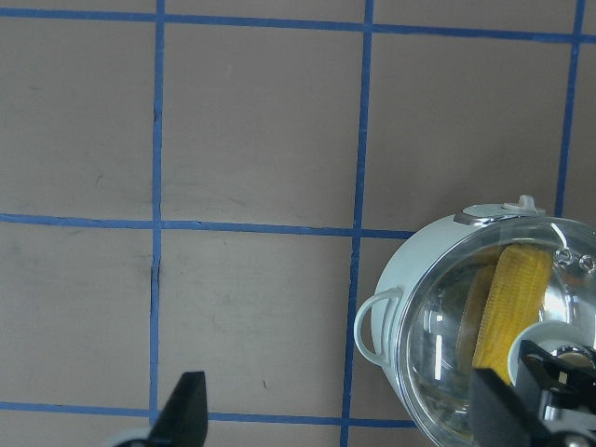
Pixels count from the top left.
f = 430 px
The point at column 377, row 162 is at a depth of 512 mm.
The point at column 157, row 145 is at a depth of 508 mm.
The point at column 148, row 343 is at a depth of 530 mm.
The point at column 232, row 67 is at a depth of 500 mm.
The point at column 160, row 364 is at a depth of 533 mm.
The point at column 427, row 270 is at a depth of 388 mm.
